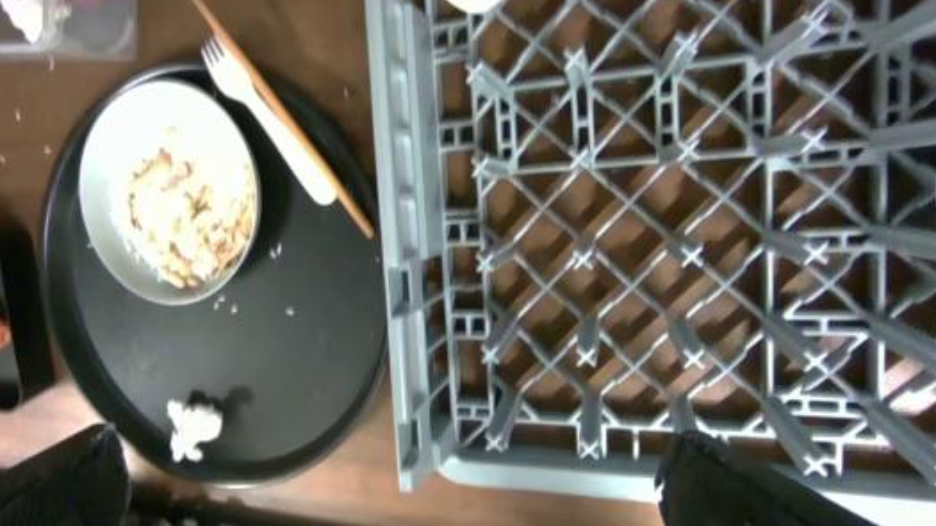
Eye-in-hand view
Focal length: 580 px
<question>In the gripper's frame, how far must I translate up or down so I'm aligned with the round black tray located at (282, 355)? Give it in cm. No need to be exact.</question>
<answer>Shift 21 cm down.</answer>
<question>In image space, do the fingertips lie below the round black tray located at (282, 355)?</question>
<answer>Yes.</answer>
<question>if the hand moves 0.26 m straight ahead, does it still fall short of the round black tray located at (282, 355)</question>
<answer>yes</answer>
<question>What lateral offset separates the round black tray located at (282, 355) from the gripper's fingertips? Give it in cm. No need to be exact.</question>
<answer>Approximately 10 cm to the left.</answer>
